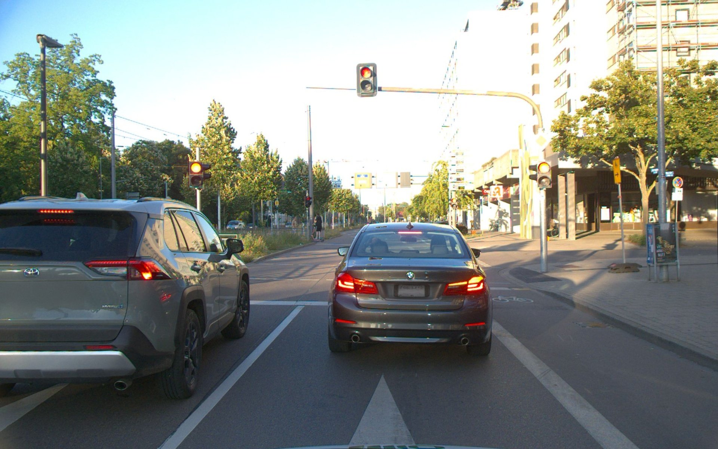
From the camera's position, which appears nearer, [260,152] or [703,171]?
[260,152]

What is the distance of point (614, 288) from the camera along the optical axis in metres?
12.3

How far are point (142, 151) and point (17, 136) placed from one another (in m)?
16.3

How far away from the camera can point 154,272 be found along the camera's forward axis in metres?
4.46

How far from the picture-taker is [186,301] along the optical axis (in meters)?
5.04

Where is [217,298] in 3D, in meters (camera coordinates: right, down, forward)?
(-1.52, 0.76, 6.22)

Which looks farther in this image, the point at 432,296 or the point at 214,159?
the point at 214,159

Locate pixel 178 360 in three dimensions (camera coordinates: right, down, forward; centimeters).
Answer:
(-148, 105, 480)

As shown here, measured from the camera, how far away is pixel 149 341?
4427 millimetres

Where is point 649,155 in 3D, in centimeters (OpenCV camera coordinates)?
(1606, -352, 3409)

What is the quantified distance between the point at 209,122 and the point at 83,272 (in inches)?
979

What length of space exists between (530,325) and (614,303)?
2314 millimetres

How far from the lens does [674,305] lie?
9777 millimetres

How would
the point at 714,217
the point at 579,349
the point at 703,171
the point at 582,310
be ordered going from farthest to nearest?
the point at 714,217 → the point at 703,171 → the point at 582,310 → the point at 579,349

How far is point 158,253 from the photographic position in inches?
183

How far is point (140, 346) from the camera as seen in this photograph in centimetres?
428

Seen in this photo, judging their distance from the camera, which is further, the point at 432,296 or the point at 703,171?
the point at 703,171

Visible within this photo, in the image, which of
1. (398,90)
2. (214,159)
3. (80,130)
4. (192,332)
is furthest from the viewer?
(80,130)

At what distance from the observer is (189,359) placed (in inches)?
195

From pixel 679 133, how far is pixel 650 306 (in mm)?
23853

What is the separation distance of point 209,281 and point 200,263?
11.8 inches

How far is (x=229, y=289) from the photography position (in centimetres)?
676

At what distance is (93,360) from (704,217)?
5293 centimetres
